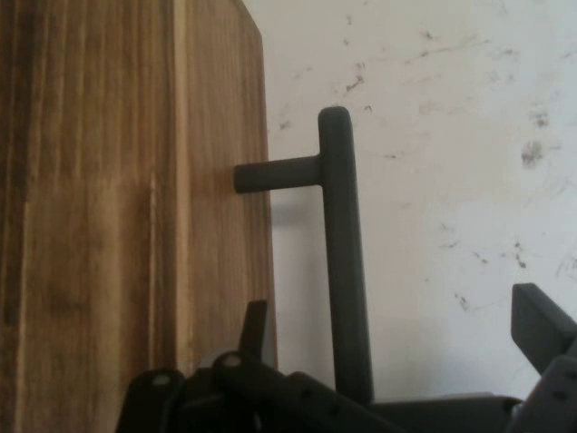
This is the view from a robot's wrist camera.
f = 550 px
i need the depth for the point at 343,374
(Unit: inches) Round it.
9
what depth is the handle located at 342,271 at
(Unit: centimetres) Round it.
22
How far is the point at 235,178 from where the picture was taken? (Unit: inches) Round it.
10
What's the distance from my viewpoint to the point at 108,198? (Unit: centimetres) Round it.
19
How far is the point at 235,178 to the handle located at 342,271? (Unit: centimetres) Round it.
7
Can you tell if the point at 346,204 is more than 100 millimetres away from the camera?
yes
